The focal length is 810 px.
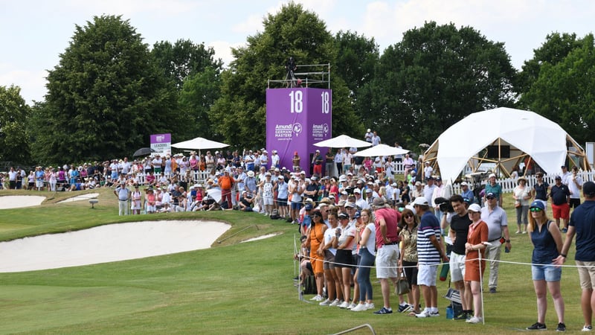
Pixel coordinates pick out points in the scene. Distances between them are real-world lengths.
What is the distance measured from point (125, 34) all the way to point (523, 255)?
52121 mm

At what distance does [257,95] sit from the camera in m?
63.3

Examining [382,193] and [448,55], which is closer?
[382,193]

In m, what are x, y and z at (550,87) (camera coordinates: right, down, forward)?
(21.71, -6.87, 69.56)

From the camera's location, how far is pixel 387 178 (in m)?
31.9

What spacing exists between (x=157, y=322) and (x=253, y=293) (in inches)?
146

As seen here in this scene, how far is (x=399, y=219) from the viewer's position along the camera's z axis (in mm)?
14523

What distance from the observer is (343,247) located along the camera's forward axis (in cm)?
1463

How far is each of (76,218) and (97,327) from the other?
26.8 m

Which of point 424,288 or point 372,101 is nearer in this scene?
point 424,288

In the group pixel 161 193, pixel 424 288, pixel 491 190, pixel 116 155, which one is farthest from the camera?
pixel 116 155

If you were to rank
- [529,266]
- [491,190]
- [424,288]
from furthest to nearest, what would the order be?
[491,190] > [529,266] > [424,288]

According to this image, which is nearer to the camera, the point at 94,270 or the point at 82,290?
the point at 82,290

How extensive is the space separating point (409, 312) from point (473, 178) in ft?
59.3

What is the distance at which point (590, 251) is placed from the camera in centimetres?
1078

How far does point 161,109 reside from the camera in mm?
66125

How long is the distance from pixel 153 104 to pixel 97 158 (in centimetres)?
620

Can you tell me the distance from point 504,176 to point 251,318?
27230mm

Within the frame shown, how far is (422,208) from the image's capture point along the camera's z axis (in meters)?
13.0

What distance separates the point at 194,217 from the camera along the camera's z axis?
1339 inches

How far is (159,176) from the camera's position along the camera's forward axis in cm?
4397

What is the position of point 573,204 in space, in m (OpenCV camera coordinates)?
(8.33, 1.11, 24.41)

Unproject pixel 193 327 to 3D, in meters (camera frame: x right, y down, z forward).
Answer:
(-1.71, 2.64, 13.32)
